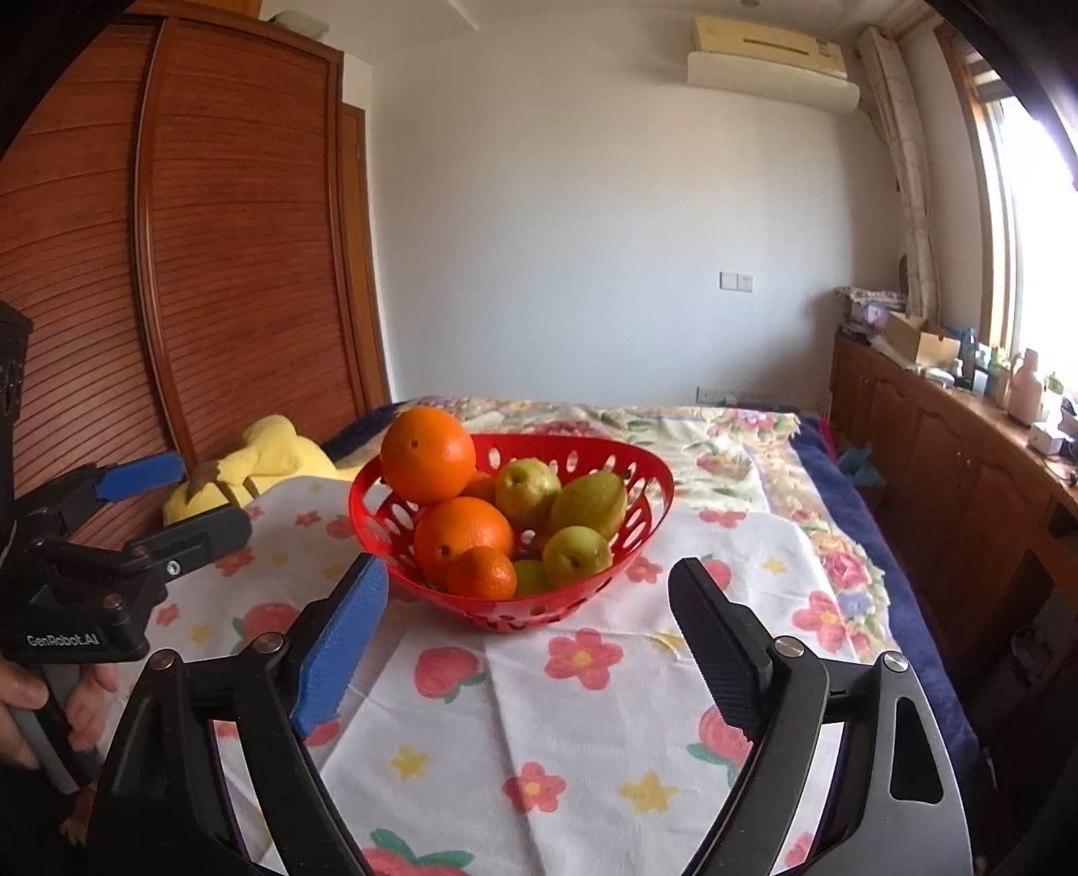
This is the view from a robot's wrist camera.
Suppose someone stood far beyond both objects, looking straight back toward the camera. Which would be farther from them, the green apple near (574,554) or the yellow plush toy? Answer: The green apple
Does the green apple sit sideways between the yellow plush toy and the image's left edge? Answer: No
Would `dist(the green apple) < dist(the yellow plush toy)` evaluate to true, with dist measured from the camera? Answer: Yes
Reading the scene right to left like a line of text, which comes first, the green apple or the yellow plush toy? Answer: The green apple
